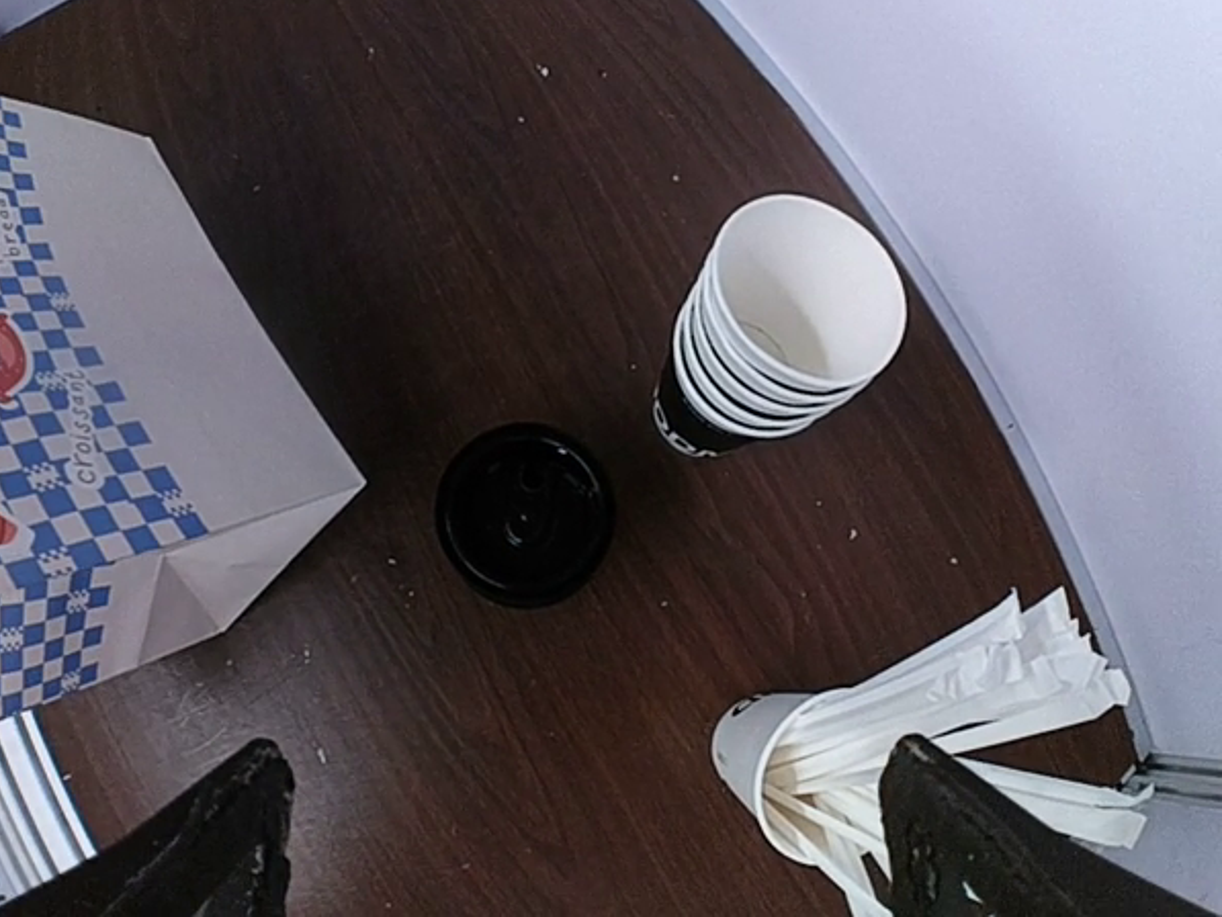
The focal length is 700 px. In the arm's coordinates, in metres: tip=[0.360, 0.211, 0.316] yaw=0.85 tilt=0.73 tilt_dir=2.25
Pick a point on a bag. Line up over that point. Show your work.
Bag: pixel (123, 457)
Where the gripper would land: (511, 676)
Error right in the image: about -0.151 m
Error up in the image: about 0.081 m
Image right, in the arm's axes = (cos(yaw), sin(yaw)) = (cos(0.85), sin(0.85)) = (0.660, 0.751)
Image up, in the arm's axes = (-sin(yaw), cos(yaw)) = (-0.751, 0.660)
Move = error right * image right + error up * image up = -0.151 * (0.660, 0.751) + 0.081 * (-0.751, 0.660) = (-0.160, -0.060) m
Goal = tip + move = (0.360, 0.211) + (-0.160, -0.060) = (0.200, 0.151) m
Length of the move = sqrt((-0.160)^2 + (-0.060)^2) = 0.171 m
Lined up to begin with (within 0.02 m)? 0.171 >= 0.02, so no
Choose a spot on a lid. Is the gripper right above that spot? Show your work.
Lid: pixel (522, 506)
Where the gripper would land: (511, 676)
Error right in the image: about 0.004 m
Error up in the image: about 0.090 m
Image right, in the arm's axes = (cos(yaw), sin(yaw)) = (cos(0.85), sin(0.85)) = (0.660, 0.751)
Image up, in the arm's axes = (-sin(yaw), cos(yaw)) = (-0.751, 0.660)
Move = error right * image right + error up * image up = 0.004 * (0.660, 0.751) + 0.090 * (-0.751, 0.660) = (-0.065, 0.062) m
Goal = tip + move = (0.360, 0.211) + (-0.065, 0.062) = (0.295, 0.273) m
Length of the move = sqrt((-0.065)^2 + 0.062^2) = 0.090 m
Lined up (within 0.02 m)? 0.090 >= 0.02, so no
